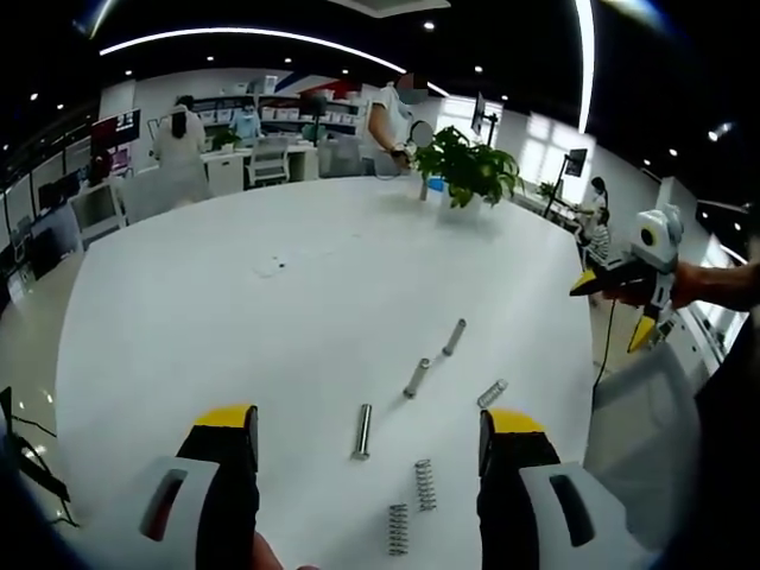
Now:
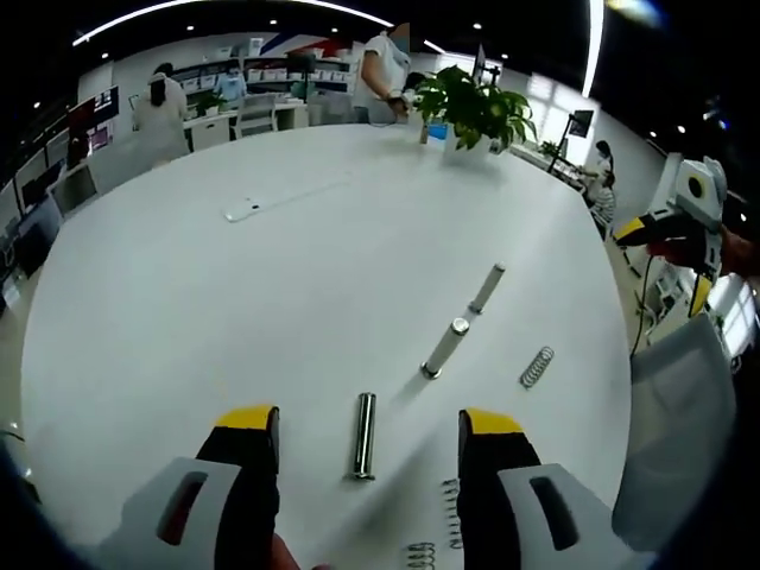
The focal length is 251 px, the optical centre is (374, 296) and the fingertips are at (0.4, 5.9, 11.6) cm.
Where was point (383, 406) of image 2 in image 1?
[375, 415]
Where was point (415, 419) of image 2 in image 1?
[396, 424]
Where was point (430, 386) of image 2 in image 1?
[409, 404]
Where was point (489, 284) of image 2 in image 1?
[456, 333]
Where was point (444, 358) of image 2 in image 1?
[417, 385]
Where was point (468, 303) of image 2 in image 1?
[443, 347]
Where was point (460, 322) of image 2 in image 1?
[425, 360]
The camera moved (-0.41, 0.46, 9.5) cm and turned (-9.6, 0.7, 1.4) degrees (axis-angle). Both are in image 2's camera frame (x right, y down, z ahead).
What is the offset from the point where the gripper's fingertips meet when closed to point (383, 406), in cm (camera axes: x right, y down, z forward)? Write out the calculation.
Same point in image 1: (375, 415)
Lens distortion: too large to triangulate
Estimated depth ~ 15.9 cm
Right of the camera ~ 0.6 cm
Down from the camera ~ 7.4 cm
From the fingertips = (right, down, depth) - fingertips = (0.6, 7.4, 15.9) - (0.4, 5.9, 11.6) = (0.2, 1.5, 4.3) cm
Would the fingertips close on that exact spot? no
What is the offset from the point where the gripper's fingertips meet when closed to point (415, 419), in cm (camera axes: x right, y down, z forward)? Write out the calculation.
Same point in image 1: (396, 424)
Lens distortion: too large to triangulate
Estimated depth ~ 15.4 cm
Right of the camera ~ 2.7 cm
Down from the camera ~ 8.3 cm
From the fingertips = (right, down, depth) - fingertips = (2.7, 8.3, 15.4) - (0.4, 5.9, 11.6) = (2.3, 2.4, 3.8) cm
Would the fingertips close on that exact spot? no
